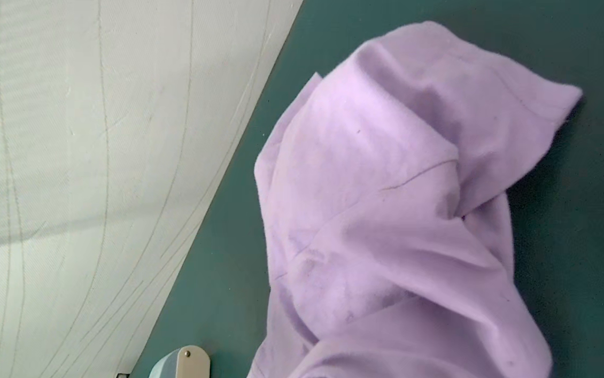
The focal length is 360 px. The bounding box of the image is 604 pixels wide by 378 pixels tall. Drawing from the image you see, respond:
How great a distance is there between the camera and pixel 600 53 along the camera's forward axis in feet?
0.57

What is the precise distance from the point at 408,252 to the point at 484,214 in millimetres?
39

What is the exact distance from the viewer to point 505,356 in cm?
13.1

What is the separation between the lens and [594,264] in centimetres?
14.4

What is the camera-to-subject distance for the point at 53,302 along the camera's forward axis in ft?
1.62

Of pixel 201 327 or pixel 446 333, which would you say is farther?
pixel 201 327

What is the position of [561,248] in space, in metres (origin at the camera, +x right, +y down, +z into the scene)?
(0.113, 0.025, 0.155)

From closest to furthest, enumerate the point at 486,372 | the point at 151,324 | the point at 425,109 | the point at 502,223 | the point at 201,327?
the point at 486,372, the point at 502,223, the point at 425,109, the point at 201,327, the point at 151,324

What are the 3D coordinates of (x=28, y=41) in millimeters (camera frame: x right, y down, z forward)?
(-289, -144, 396)

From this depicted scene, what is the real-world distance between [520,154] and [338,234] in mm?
87

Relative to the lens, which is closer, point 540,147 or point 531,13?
point 540,147

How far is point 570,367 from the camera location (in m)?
0.14

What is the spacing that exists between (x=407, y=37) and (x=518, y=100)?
0.07 m

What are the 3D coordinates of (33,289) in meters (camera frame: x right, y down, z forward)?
(-0.363, 0.129, 0.478)

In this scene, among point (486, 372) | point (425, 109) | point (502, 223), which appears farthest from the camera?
point (425, 109)

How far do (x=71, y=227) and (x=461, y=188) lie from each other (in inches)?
19.15

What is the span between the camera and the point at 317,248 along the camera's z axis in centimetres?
18.0

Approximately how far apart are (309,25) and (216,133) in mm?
180

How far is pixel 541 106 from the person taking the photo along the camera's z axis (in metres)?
0.17

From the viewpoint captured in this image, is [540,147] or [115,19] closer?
[540,147]

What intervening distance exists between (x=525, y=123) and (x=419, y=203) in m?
0.07

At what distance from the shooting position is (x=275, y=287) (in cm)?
21.6

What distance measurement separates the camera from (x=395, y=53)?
0.641ft
